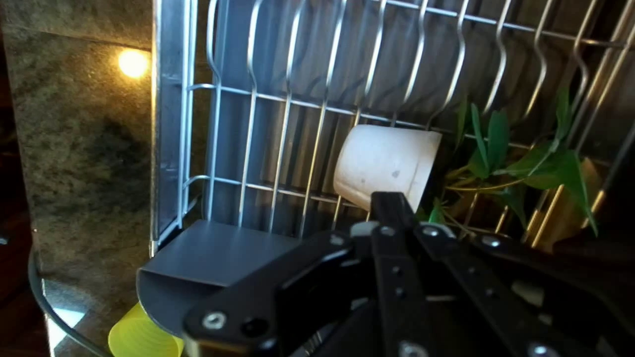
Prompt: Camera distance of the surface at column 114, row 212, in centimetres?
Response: approx. 42.0 centimetres

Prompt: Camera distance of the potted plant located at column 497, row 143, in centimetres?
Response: approx. 28.1 centimetres

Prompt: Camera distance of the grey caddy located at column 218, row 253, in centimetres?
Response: approx. 29.7 centimetres

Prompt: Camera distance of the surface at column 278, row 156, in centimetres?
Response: approx. 33.2 centimetres

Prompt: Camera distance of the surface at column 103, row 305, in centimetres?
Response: approx. 47.3 centimetres

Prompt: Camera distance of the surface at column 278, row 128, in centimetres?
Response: approx. 33.4 centimetres

